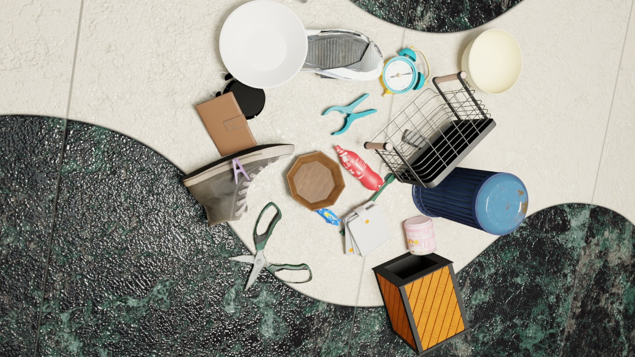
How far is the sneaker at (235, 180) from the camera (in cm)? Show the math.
Edges: (192, 195), (294, 147)
Physical size parallel to the image plane ≈ 23.4 cm
Size in the image = sqrt((294 - 192)^2 + (195 - 147)^2) = 113 px
Focal length ≈ 460 px
Depth = focal length * physical size / size in the image = 460 * 23.4 / 113 = 95.3 cm
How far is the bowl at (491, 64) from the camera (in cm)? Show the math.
Edges: (491, 29), (491, 93)
Physical size parallel to the image plane ≈ 15.5 cm
Size in the image = 93 - 29 = 64 px
Depth = focal length * physical size / size in the image = 460 * 15.5 / 64 = 111.4 cm
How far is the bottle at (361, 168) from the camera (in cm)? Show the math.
Edges: (335, 146), (379, 188)
Physical size parallel to the image plane ≈ 14.1 cm
Size in the image = sqrt((379 - 335)^2 + (188 - 146)^2) = 61 px
Depth = focal length * physical size / size in the image = 460 * 14.1 / 61 = 106.3 cm
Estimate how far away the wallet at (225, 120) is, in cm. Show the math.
Edges: (213, 98), (240, 151)
Physical size parallel to the image plane ≈ 12.1 cm
Size in the image = sqrt((240 - 213)^2 + (151 - 98)^2) = 59 px
Depth = focal length * physical size / size in the image = 460 * 12.1 / 59 = 94.3 cm
